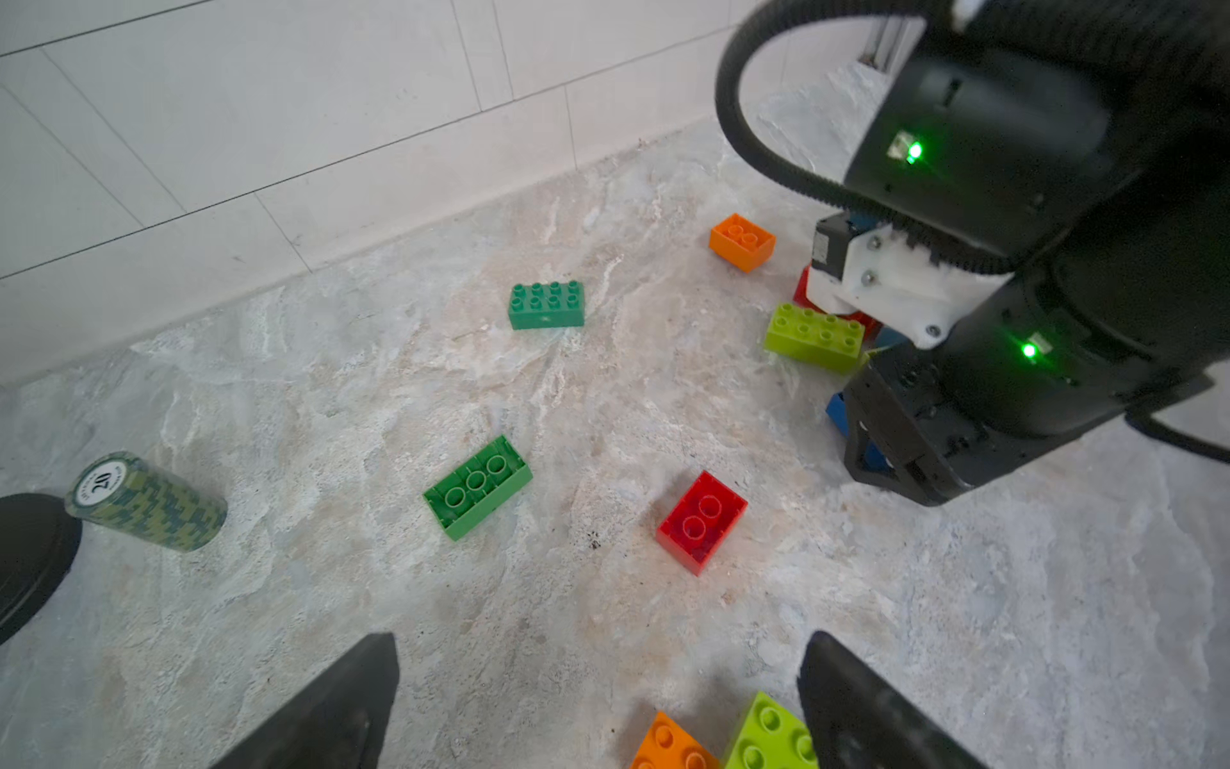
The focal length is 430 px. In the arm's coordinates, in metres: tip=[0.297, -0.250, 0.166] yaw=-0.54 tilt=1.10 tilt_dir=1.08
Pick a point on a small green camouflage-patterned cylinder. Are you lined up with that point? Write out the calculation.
Small green camouflage-patterned cylinder: pixel (145, 501)
Spot straight below the gripper: (630, 697)
Offset right in the picture ≈ -0.282 m
Offset up in the picture ≈ 0.093 m
Picture right, in the arm's axes = (cos(yaw), sin(yaw)) = (cos(-0.54), sin(-0.54)) = (0.858, -0.514)
Picture up, in the arm's axes = (-sin(yaw), cos(yaw)) = (0.514, 0.858)
Move = offset right × picture right + offset up × picture up = -0.282 × (0.858, -0.514) + 0.093 × (0.514, 0.858) = (-0.194, 0.225) m
Target = tip + move = (0.297, -0.250) + (-0.194, 0.225) = (0.103, -0.025) m
Length of the move = √((-0.194)² + 0.225²) = 0.297 m
Lined up (within 0.02 m)? 0.297 ≥ 0.02, so no
